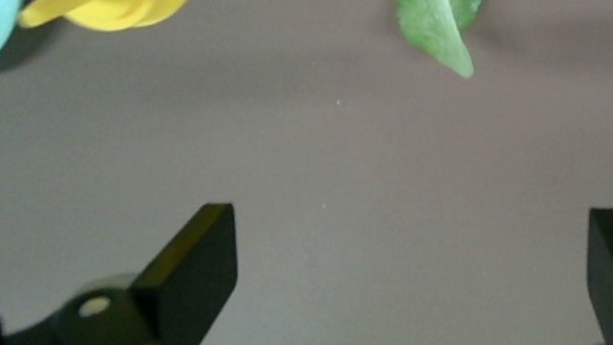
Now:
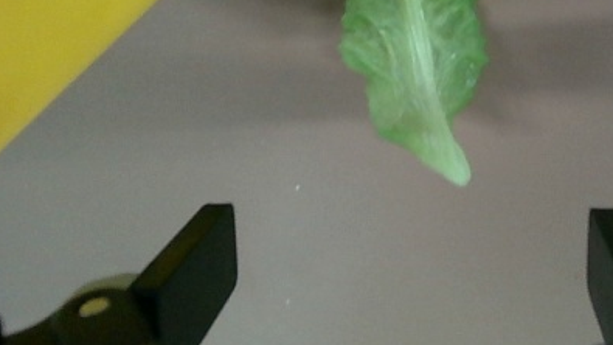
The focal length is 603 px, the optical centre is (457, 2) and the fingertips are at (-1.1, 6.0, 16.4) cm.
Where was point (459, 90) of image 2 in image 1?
[465, 12]
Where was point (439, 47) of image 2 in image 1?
out of view
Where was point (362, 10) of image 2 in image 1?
out of view
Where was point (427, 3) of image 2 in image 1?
out of view
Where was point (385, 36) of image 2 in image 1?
out of view
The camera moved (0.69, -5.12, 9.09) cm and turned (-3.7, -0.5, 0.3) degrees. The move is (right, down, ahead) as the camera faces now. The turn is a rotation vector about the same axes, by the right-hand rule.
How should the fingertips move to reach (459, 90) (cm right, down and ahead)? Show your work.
Same point in image 1: (465, 12)
Lens distortion: small
With the camera's turn undone = (465, 12) rotated by (3.7, 0.5, -0.3) degrees = (470, -27)
Shift in y = -27 − 90 = -117 px
Pixels from centre = -27 − 2 = -29 px
Depth = (focal length × move down − pixels from centre × move ahead) / shift = (603 × (-5.12) − (-29) × 9.09) / (-117) = (-3087.36 − (-263.61)) / (-117) = -2823.75 / (-117) = 24.1 cm
Right of the camera = (x − centre x) × depth / focal length = (459 − 457) × 24.1 / 603 = 0.1 cm
Down from the camera = (y − centre y) × depth / focal length = (90 − 2) × 24.1 / 603 = 3.5 cm
Offset = (right, down, depth) − fingertips = (0.1, 3.5, 24.1) − (-1.1, 6.0, 16.4) = (1.2, -2.5, 7.7) cm
If I closed now, would that point be between the fingertips? no
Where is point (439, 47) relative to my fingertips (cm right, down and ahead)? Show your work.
Same point in image 1: out of view, so can't triangulate
Estimated depth ≈ 22.7 cm
Right of the camera = (x − centre x) × depth / focal length = (439 − 457) × 22.7 / 603 = -0.7 cm
Down from the camera = (y − centre y) × depth / focal length = (47 − 2) × 22.7 / 603 = 1.7 cm
Offset = (right, down, depth) − fingertips = (-0.7, 1.7, 22.7) − (-1.1, 6.0, 16.4) = (0.4, -4.3, 6.3) cm
If I closed now, would that point be between the fingertips? no
